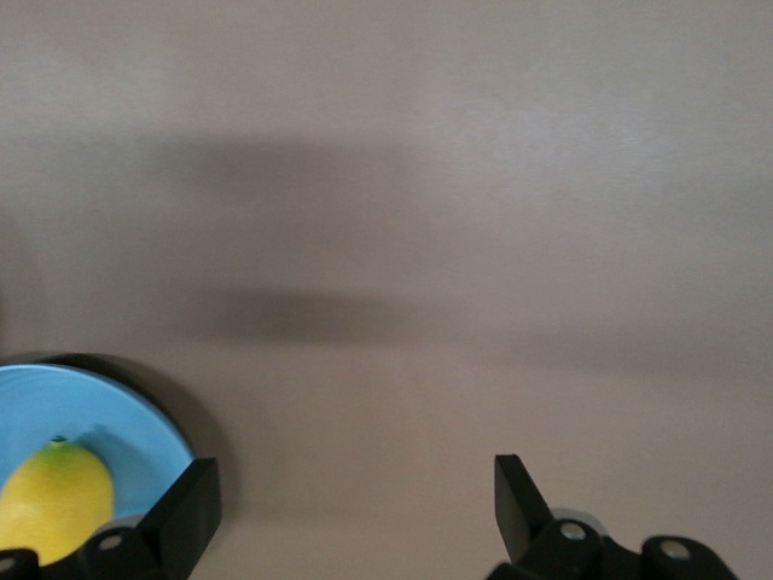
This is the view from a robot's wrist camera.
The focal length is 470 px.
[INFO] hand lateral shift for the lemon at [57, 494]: 196 millimeters to the left
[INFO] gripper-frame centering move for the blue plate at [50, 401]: 224 millimeters to the left; 35 millimeters down
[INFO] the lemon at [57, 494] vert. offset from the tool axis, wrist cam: 82 millimeters down
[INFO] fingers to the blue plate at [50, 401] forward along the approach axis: 158 millimeters
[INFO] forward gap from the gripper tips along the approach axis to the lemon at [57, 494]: 119 millimeters
